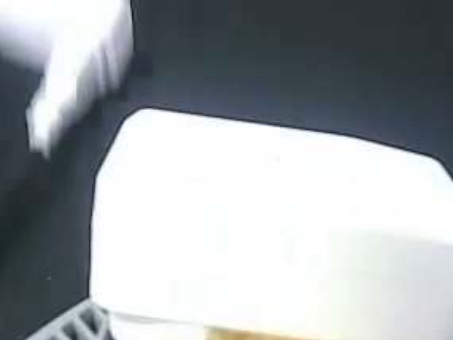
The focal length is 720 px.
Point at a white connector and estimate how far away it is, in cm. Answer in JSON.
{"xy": [53, 3], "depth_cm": 26.5}
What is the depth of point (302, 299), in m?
0.10
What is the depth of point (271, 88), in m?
0.29
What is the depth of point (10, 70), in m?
0.28
